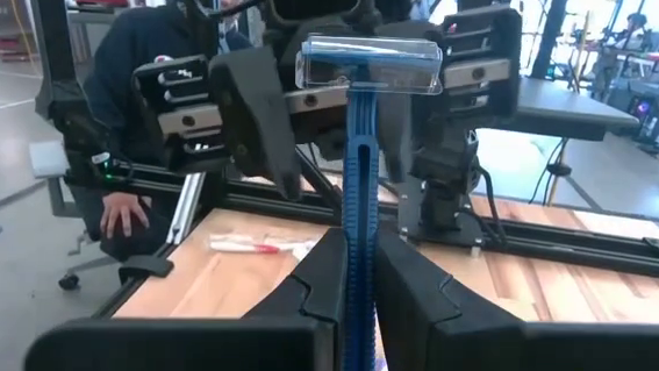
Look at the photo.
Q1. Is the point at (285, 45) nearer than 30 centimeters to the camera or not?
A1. yes

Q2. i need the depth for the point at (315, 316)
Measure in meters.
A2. About 0.060 meters.

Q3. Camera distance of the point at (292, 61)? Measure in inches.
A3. 7.2 inches.

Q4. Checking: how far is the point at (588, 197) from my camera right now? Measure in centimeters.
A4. About 275.9 centimeters from the camera.

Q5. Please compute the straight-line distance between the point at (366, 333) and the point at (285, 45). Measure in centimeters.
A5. Looks like 14.2 centimeters.

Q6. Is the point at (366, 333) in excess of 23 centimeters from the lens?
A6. no

